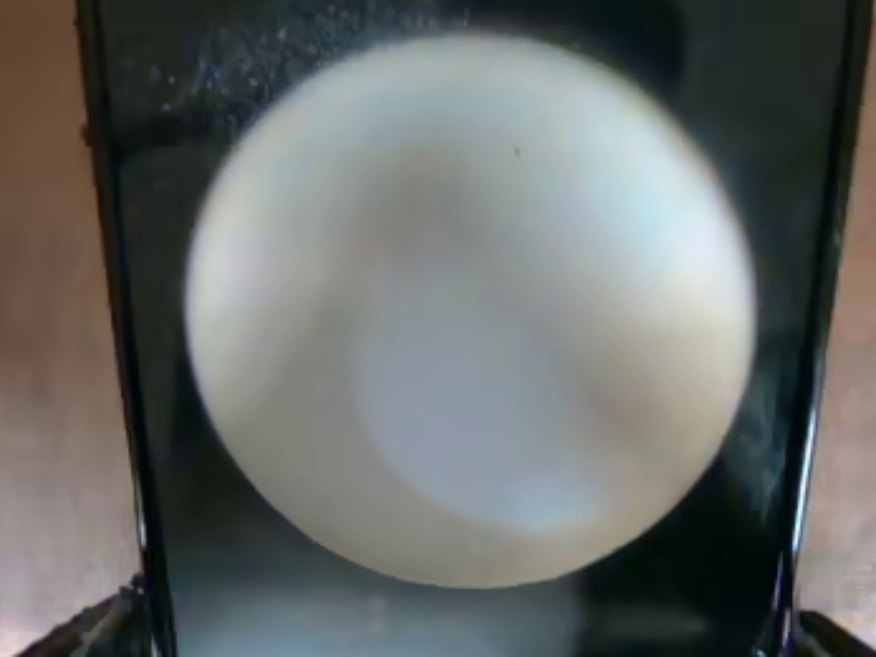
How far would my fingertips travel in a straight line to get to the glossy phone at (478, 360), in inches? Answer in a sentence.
Right now, the glossy phone at (478, 360) is 1.4 inches from the gripper tips.
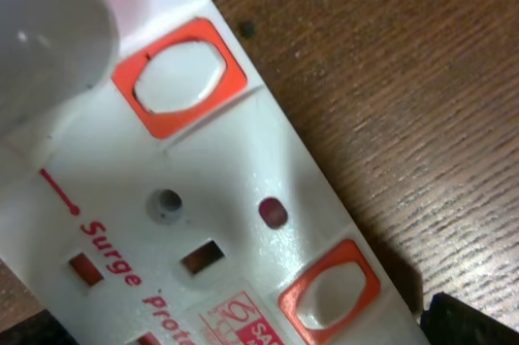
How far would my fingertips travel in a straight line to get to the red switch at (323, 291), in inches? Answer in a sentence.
Right now, the red switch at (323, 291) is 1.1 inches from the gripper tips.
